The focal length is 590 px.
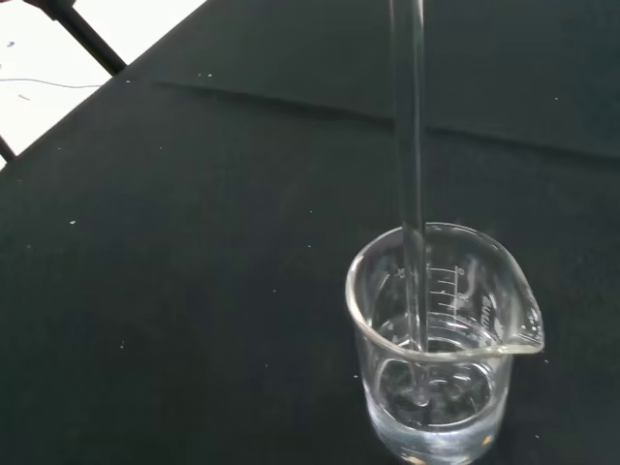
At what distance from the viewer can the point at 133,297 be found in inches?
14.62

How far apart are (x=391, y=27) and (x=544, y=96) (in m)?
0.16

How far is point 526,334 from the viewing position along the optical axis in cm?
21.3

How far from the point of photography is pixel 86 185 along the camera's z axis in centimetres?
45.7

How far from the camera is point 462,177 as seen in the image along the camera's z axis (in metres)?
0.41

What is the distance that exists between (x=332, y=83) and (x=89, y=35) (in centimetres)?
24.9

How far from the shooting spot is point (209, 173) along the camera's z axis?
17.58 inches

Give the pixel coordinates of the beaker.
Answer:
[436, 349]

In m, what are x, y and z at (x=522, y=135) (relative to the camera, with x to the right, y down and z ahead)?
(0.150, -0.071, 0.427)

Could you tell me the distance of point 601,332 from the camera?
0.31 meters

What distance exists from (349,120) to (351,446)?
0.27 metres

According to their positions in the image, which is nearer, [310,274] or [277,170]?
[310,274]

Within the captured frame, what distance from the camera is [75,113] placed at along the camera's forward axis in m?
0.53

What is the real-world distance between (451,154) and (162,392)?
0.826ft

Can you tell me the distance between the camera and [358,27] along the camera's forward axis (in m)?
0.57

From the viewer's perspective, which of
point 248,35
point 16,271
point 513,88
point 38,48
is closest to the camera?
point 16,271

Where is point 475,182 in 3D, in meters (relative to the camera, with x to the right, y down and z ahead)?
(0.109, -0.034, 0.400)

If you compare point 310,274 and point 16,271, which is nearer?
point 310,274
